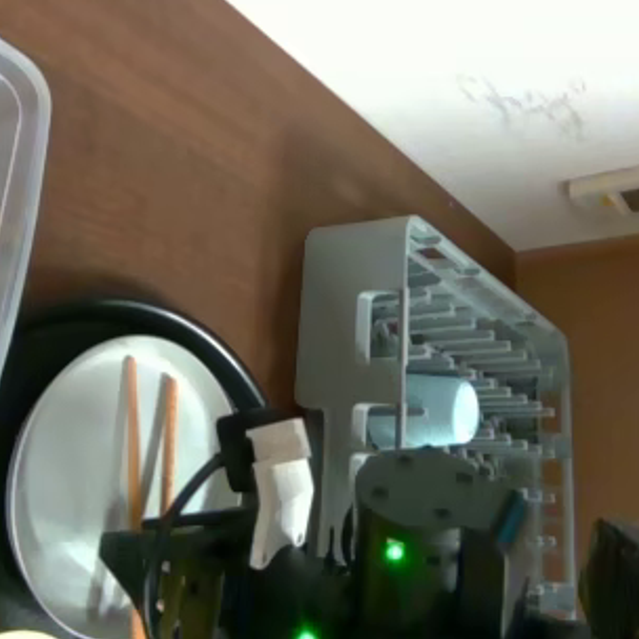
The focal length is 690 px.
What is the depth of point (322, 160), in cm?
68.1
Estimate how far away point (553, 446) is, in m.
0.896
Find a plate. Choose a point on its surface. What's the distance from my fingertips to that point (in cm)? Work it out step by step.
Where the fingertips would meet: pixel (248, 558), depth ≈ 9.5 cm
Plate: pixel (66, 476), depth ≈ 41.0 cm
Forward = object depth − fingertip depth = 41.0 − 9.5 = 31.5 cm
Right of the fingertips ≈ -11.3 cm
Down from the fingertips ≈ 6.2 cm
Distance = √(forward² + right² + down²) = √(31.5² + (-11.3)² + 6.2²) = 34.0 cm
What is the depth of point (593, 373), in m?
1.005
